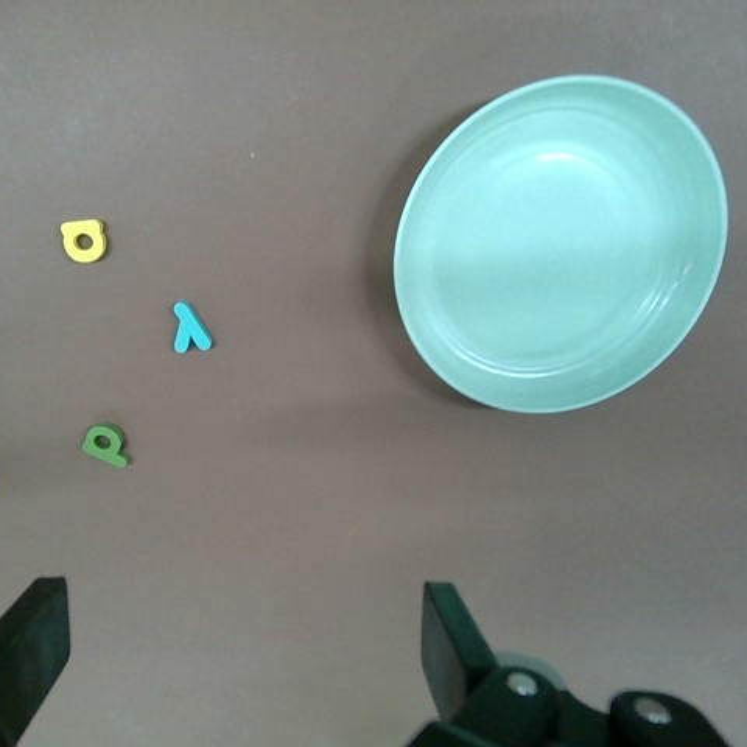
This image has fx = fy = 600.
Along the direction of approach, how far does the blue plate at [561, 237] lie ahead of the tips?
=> 22.3 cm
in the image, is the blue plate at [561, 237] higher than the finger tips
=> yes
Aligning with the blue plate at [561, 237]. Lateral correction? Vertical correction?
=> 18.1 cm right, 12.1 cm up
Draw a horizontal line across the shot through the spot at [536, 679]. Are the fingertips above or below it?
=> above
